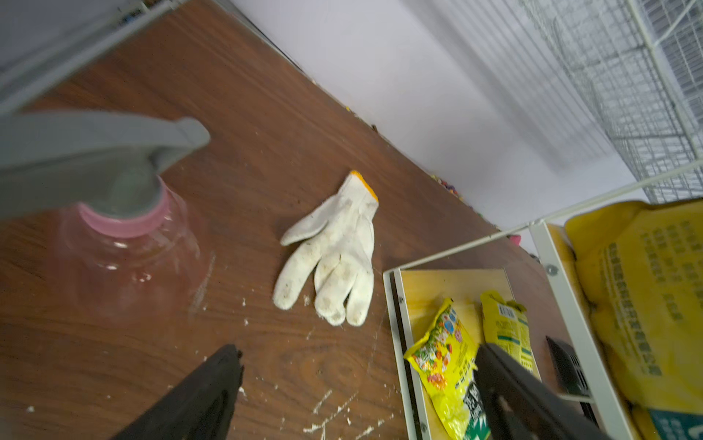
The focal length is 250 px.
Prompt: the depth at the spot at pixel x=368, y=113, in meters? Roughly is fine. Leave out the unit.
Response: 0.47

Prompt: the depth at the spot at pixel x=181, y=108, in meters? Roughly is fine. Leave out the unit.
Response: 0.27

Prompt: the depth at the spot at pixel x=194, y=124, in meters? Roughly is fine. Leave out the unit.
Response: 0.12

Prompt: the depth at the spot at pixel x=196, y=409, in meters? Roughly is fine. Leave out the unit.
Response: 0.07

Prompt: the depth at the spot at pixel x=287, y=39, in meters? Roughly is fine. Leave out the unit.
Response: 0.40

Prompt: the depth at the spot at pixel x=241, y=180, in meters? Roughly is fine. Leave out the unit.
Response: 0.28

